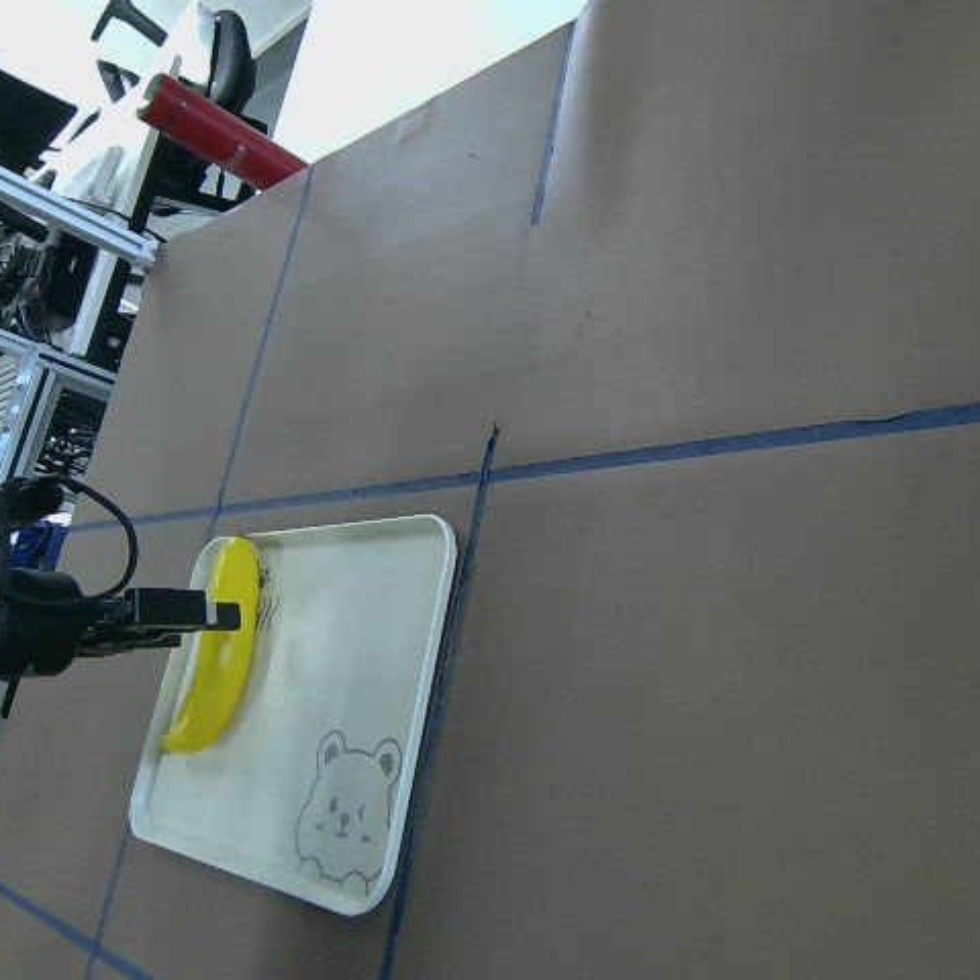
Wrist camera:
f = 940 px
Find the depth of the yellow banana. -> approx. 76.7 cm
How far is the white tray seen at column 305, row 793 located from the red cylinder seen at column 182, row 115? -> approx. 87.1 cm
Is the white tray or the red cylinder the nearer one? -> the white tray
